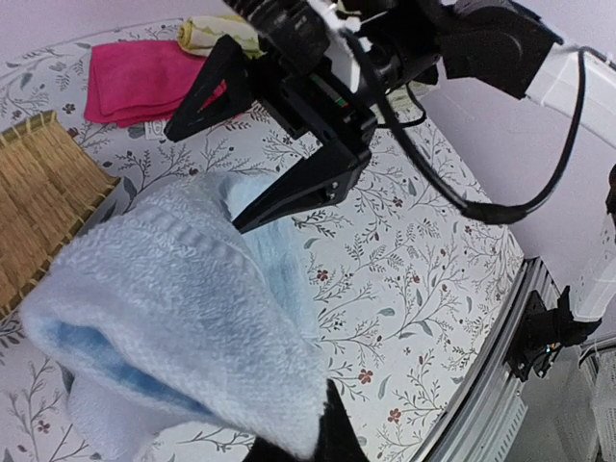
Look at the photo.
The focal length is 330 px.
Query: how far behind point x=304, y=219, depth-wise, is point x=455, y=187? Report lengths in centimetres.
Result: 17.7
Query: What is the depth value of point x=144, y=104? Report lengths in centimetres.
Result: 33.0
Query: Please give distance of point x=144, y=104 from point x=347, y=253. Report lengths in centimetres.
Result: 29.7
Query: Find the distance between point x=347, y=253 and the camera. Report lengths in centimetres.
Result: 38.7
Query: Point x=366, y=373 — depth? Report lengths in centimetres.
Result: 32.9
